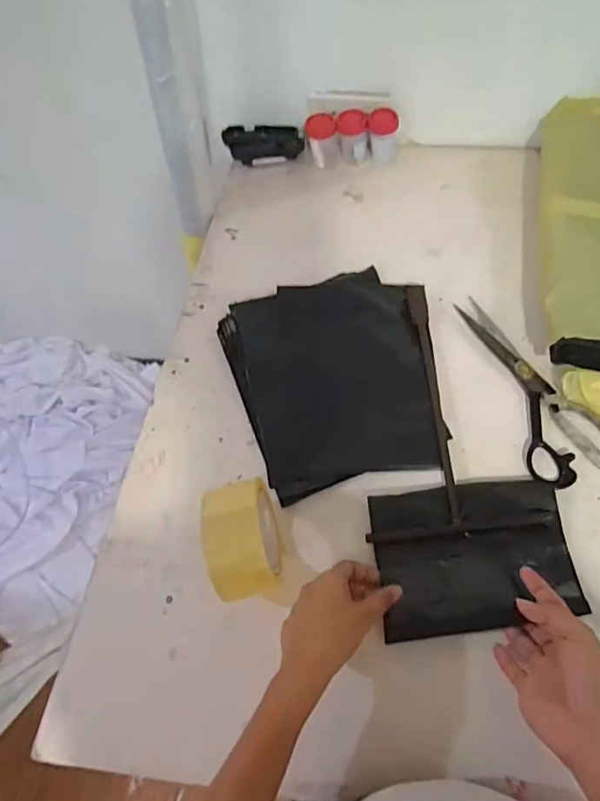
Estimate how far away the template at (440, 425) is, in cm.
57.6
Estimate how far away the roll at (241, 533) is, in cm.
46.9
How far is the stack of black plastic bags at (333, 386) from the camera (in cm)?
59.9
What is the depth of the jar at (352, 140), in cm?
74.1
